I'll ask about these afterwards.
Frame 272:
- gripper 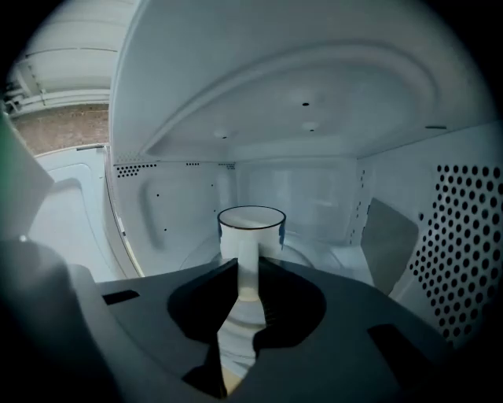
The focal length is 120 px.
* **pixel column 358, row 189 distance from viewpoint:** 32.3 centimetres
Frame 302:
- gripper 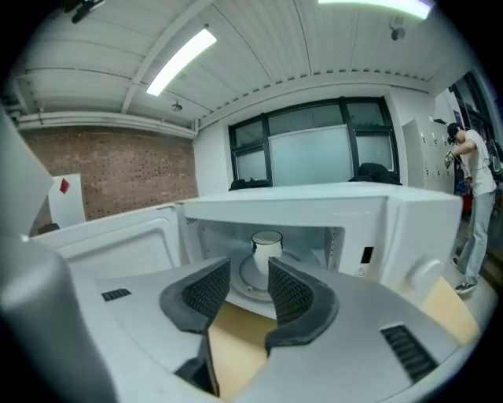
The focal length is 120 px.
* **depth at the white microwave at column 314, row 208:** 13.7 centimetres
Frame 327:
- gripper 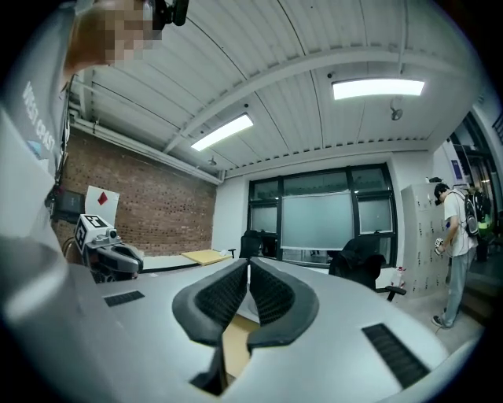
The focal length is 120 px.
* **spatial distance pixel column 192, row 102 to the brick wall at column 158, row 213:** 242.6 centimetres
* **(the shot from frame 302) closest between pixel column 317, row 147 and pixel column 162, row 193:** Pixel column 317, row 147
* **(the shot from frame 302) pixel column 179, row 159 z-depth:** 286.3 centimetres
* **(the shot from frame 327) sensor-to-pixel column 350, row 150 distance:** 197.7 centimetres
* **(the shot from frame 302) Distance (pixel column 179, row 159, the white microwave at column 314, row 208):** 352.4 centimetres
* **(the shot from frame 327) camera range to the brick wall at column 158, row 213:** 238.7 centimetres
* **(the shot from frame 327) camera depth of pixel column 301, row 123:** 174.2 centimetres
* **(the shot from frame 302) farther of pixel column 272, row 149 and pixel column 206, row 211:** Pixel column 272, row 149
